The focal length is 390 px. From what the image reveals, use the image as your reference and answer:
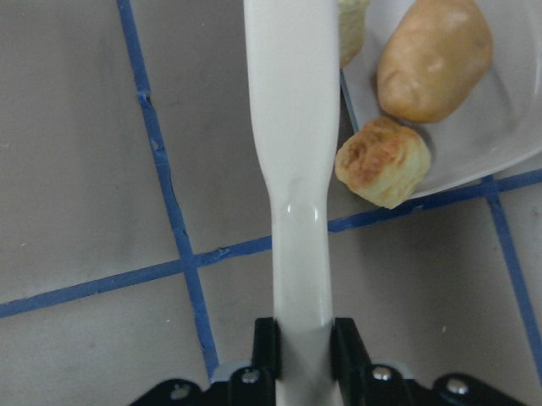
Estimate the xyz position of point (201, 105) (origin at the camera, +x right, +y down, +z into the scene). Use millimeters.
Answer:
(-54, -76, 299)

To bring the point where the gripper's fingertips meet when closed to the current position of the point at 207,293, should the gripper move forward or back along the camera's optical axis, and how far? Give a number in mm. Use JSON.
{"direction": "forward", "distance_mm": 130}

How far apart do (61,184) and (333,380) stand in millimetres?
244

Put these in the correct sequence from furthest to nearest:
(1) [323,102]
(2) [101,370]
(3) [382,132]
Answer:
(2) [101,370]
(3) [382,132]
(1) [323,102]

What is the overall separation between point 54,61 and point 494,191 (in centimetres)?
35.0

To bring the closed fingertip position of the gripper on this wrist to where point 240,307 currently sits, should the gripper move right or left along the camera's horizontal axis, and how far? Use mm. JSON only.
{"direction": "left", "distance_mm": 36}

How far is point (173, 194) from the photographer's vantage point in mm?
294

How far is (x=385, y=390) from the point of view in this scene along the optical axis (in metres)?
0.106

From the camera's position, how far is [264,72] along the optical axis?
157 millimetres

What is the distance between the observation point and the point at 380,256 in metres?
0.295

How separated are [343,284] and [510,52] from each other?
0.742 ft

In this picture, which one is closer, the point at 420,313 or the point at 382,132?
the point at 382,132

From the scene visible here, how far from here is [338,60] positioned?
6.25 inches

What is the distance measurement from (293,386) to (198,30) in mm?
264

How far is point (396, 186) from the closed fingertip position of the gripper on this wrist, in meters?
0.140

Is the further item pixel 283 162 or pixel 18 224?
pixel 18 224

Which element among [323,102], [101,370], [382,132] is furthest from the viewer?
[101,370]

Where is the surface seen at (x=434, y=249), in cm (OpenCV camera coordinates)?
(12.1, 3.4, 29.7)

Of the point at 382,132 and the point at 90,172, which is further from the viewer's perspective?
the point at 90,172

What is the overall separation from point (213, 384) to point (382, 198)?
0.180 metres

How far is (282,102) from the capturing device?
0.514 ft

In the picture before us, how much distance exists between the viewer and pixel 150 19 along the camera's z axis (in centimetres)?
30.3

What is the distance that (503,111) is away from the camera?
1.004 ft

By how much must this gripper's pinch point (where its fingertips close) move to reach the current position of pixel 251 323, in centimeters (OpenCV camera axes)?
(-2.8, 3.0, 12.9)

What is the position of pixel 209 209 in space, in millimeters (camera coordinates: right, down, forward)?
(-48, 4, 294)

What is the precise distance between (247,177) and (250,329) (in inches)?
4.44

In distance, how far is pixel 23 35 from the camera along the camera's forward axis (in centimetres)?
29.9
